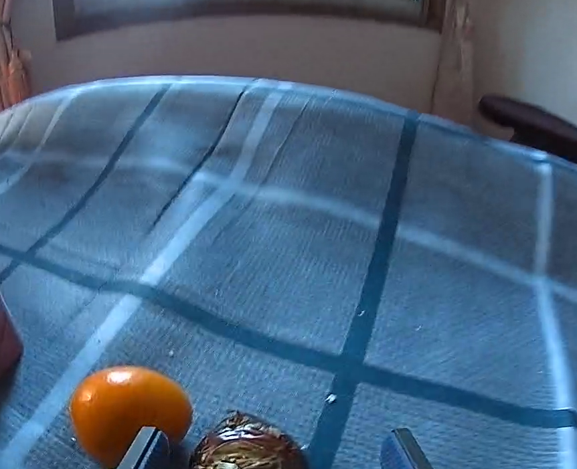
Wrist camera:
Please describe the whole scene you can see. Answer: A plaid cloth in blue tones stretches across most of the view, with a smooth orange fruit-like item and a shiny, crinkled brown-gold round item near the gripper tips at the bottom. Part of a reddish object shows at the left edge. Behind the cloth are a pale wall, the lower part of a window, curtains and a dark armrest-like shape on the right.
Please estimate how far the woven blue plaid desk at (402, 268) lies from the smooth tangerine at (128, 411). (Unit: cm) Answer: Just about 15.9 cm.
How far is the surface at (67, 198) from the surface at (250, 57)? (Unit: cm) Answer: The distance is about 120.8 cm.
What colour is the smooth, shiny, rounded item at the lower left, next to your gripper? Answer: It is orange.
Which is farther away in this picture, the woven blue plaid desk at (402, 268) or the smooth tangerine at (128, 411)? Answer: I'd go with the woven blue plaid desk.
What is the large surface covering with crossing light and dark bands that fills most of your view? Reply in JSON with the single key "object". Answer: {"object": "plaid cloth"}
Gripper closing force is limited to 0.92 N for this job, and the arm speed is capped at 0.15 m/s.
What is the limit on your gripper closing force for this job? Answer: The gripper closing force is limited to 0.92 N.
